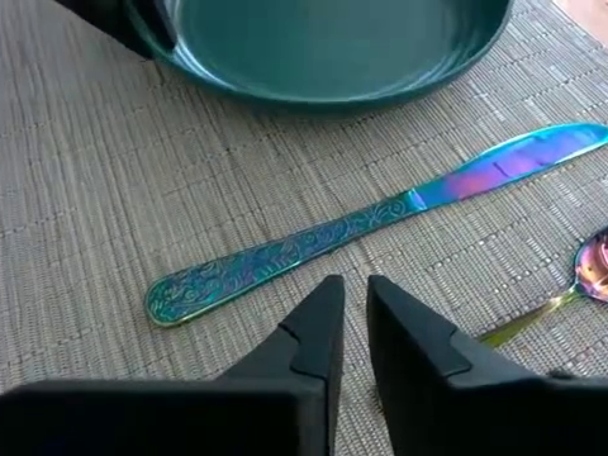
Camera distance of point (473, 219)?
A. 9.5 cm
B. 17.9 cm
B
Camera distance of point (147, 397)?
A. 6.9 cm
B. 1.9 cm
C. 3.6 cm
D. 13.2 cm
C
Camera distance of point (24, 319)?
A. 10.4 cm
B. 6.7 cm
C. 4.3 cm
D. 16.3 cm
D
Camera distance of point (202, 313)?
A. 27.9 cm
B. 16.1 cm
B
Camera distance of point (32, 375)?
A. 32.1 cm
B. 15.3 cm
B
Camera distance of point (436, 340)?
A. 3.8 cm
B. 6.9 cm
B
